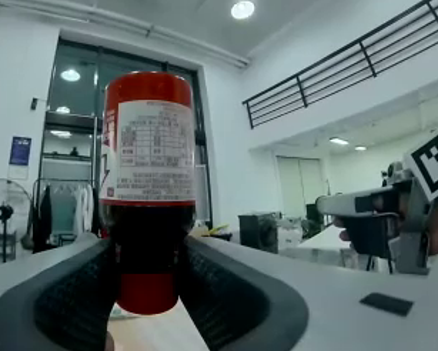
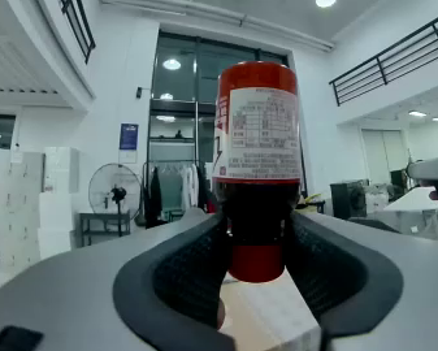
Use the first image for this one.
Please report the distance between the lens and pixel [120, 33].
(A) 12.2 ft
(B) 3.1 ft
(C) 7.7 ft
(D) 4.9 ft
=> A
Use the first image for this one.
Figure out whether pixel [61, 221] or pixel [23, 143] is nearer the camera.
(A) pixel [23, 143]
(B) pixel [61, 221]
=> A
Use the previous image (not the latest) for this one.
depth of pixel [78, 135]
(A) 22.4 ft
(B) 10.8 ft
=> B
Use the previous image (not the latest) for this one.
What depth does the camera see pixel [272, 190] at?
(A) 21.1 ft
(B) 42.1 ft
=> A
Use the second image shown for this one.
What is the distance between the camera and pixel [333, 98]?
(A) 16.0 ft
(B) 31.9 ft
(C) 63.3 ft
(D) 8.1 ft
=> A
